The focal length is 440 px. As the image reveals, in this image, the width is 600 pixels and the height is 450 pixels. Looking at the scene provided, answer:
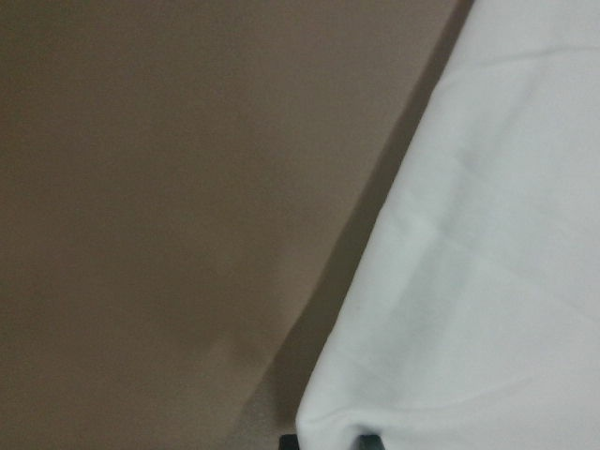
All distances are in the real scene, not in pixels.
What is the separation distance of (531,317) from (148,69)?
0.553 ft

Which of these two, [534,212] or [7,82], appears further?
[534,212]

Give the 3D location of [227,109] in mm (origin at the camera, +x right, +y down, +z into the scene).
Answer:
(-26, -42, 154)

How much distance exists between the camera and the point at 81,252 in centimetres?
15.0

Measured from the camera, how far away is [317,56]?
6.15 inches

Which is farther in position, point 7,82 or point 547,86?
point 547,86

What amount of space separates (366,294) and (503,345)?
0.058m

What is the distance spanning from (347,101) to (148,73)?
0.230 feet

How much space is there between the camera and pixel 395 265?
162 millimetres

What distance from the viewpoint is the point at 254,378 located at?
16.1 cm

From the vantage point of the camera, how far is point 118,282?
0.153m

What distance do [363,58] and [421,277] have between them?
0.083 metres

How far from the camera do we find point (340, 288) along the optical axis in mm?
162

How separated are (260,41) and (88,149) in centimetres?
7.0

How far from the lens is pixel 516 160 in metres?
0.166

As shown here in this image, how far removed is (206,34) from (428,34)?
80 mm

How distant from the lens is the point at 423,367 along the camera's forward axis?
162 millimetres

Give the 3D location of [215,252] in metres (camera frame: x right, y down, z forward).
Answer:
(-0.030, 0.009, 0.156)

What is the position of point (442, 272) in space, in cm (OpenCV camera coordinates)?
(5.3, 1.7, 16.3)

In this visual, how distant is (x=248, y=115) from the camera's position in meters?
0.155
